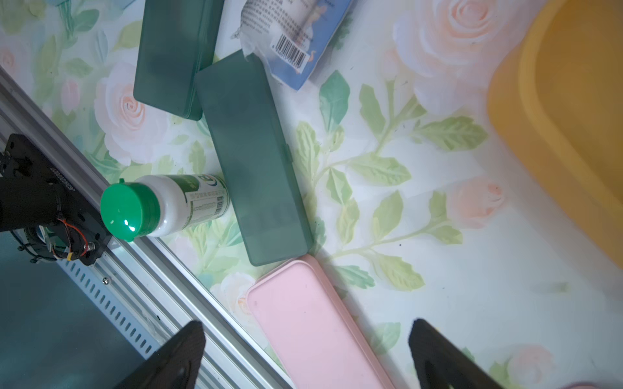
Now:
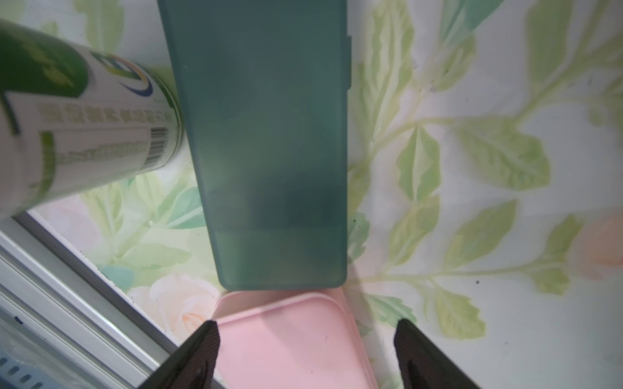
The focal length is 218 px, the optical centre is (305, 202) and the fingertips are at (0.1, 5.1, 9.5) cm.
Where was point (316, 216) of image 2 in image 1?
[287, 219]
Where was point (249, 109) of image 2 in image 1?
[252, 180]
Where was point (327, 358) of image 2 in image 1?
[310, 299]
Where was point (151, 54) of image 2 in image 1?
[214, 169]
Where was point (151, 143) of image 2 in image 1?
[217, 203]
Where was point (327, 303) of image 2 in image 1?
[303, 265]
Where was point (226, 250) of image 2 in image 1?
[251, 245]
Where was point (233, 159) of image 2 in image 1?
[249, 202]
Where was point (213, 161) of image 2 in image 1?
[241, 203]
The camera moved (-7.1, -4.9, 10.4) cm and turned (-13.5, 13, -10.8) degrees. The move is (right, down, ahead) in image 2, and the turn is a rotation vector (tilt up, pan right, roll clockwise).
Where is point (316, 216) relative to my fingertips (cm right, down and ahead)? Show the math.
Same point in image 1: (287, 219)
Lens distortion: small
Without the rotation = (287, 219) rotated by (13.5, -13, 10.8) degrees = (237, 158)
Disparity in x = 237 - 316 = -79 px
Pixels from centre = 237 - 305 = -68 px
Depth = (focal length * move right - pixels from centre * move ahead) / disparity = (218 * (-7.1) - (-68) * 10.4) / (-79) = (-1547.8 - (-707.2)) / (-79) = -840.6 / (-79) = 10.6 cm
Right of the camera = (x - centre x) * depth / focal length = (316 - 305) * 10.6 / 218 = 0.5 cm
Down from the camera = (y - centre y) * depth / focal length = (216 - 202) * 10.6 / 218 = 0.7 cm
From the fingertips = (right, down, depth) - fingertips = (0.5, 0.7, 10.6) - (0.1, 5.1, 9.5) = (0.4, -4.4, 1.1) cm
Would closing now pinch that exact spot? no
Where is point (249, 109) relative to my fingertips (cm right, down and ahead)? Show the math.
Same point in image 1: (252, 180)
Lens distortion: small
Without the rotation = (252, 180) rotated by (13.5, -13, 10.8) degrees = (202, 105)
Disparity in x = 202 - 249 = -47 px
Pixels from centre = 202 - 305 = -103 px
Depth = (focal length * move right - pixels from centre * move ahead) / disparity = (218 * (-7.1) - (-103) * 10.4) / (-47) = (-1547.8 - (-1071.2)) / (-47) = -476.6 / (-47) = 10.1 cm
Right of the camera: about -2.6 cm
Down from the camera: about -4.1 cm
From the fingertips = (right, down, depth) - fingertips = (-2.6, -4.1, 10.1) - (0.1, 5.1, 9.5) = (-2.7, -9.2, 0.6) cm
Would closing now pinch that exact spot? no
